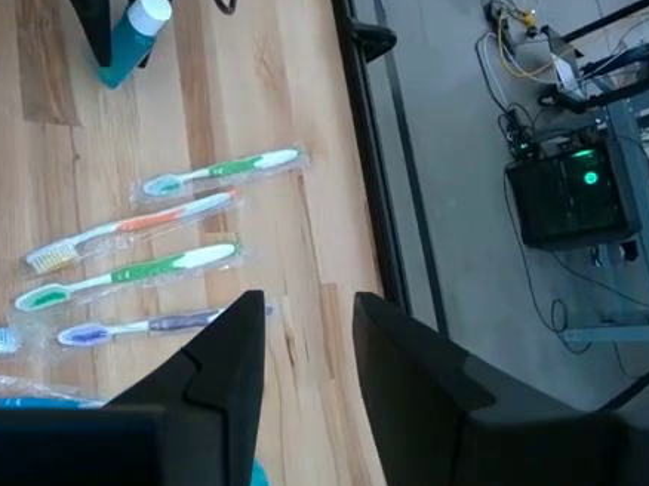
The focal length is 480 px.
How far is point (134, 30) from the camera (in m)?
0.356
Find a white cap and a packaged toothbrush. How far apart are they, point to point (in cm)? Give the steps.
White cap: at (150, 11), depth ≈ 35.0 cm
Packaged toothbrush: at (236, 172), depth ≈ 43.9 cm
Gap across the image ≈ 12.2 cm
Depth gap = 43.9 − 35.0 = 8.9 cm
Total distance = √(gap across the image² + depth gap²) = √(12.2² + 8.9²) = 15.1 cm
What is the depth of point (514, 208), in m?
2.748
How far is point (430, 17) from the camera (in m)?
2.604
